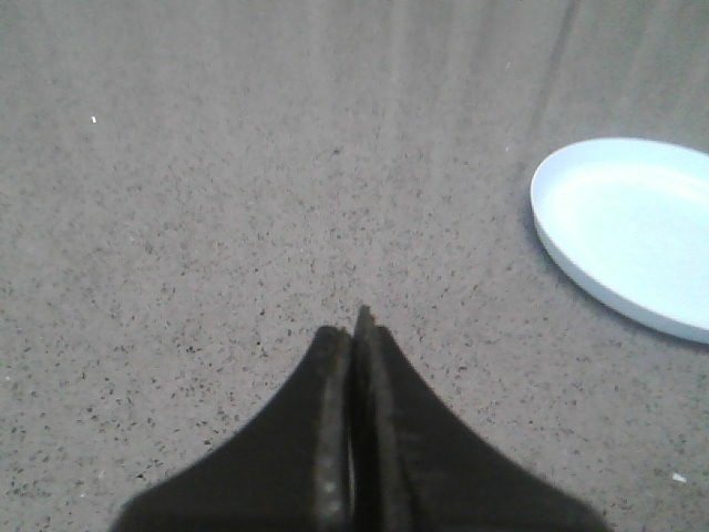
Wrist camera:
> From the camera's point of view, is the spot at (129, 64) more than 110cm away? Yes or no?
No
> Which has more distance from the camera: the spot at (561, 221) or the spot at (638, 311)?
The spot at (561, 221)
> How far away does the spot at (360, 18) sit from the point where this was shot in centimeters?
63.1cm
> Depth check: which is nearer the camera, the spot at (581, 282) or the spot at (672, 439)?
The spot at (672, 439)
